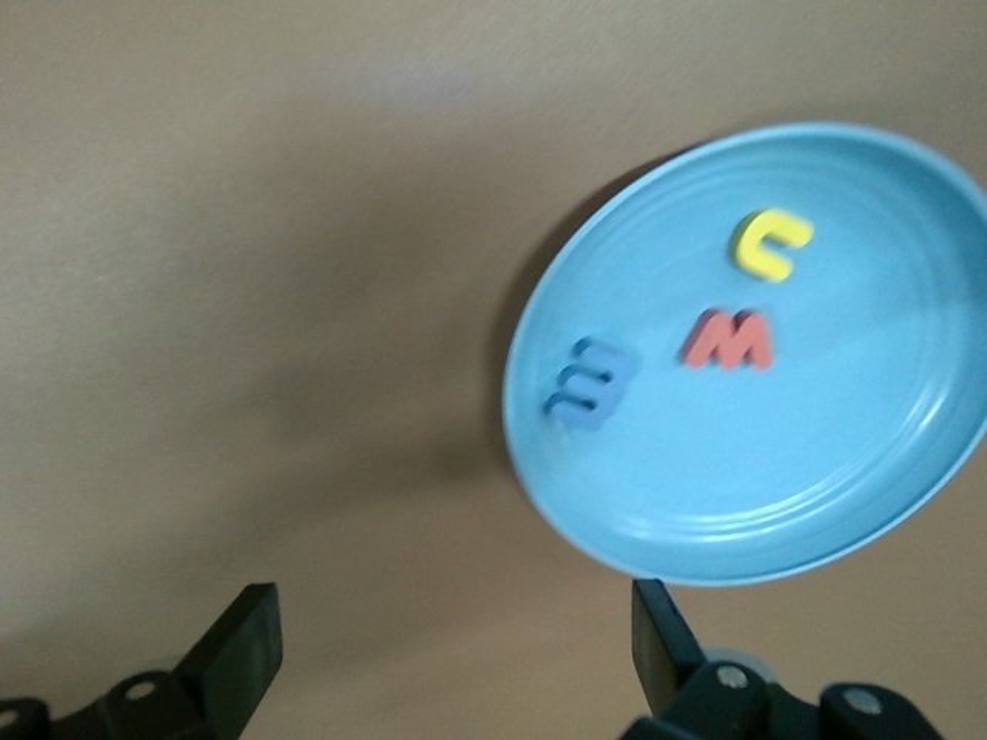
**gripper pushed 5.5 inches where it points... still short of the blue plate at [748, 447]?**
No

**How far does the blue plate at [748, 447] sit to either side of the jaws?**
Right by 4.9 inches

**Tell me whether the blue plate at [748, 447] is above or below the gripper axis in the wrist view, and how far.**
Up by 0.5 inches

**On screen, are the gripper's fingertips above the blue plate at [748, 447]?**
No

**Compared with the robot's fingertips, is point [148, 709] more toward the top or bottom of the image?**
Bottom

